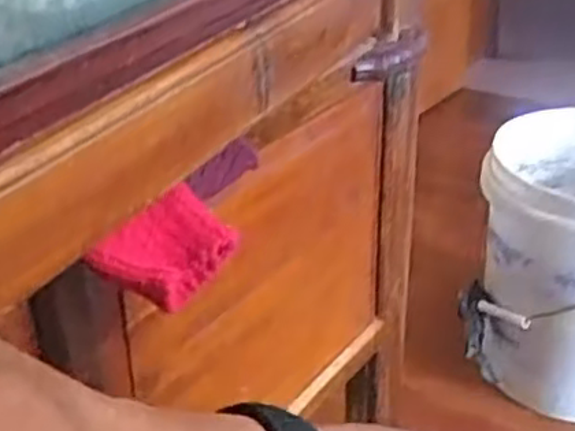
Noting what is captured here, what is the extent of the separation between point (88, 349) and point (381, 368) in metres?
0.341

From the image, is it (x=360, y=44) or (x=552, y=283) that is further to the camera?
(x=552, y=283)

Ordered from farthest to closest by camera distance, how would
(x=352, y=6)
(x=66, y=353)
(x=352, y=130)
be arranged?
(x=352, y=130) > (x=352, y=6) > (x=66, y=353)

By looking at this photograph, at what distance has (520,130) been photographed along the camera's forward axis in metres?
1.074

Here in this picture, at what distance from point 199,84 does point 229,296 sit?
6.61 inches

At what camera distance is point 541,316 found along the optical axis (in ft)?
3.312

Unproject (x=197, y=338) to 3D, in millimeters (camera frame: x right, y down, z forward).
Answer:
(-52, 72, 494)

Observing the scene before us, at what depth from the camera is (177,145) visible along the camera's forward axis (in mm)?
370

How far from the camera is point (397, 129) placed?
2.044 ft

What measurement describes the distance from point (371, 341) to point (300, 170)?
0.228 m

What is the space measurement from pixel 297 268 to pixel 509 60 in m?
1.391

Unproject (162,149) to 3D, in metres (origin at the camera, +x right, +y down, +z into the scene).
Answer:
(-0.053, -0.028, 0.362)

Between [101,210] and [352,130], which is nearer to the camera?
[101,210]

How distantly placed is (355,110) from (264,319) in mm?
153

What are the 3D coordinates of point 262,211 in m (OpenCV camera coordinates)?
(-0.015, -0.002, 0.495)

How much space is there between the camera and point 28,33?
1.013ft

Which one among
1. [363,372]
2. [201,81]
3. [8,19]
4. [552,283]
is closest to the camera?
[8,19]

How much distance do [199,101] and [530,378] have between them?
78.6 centimetres

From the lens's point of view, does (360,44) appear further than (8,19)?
Yes

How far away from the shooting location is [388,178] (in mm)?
650

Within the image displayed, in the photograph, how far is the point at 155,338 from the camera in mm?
469

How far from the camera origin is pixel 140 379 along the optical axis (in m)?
0.474

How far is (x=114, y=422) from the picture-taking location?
0.691ft
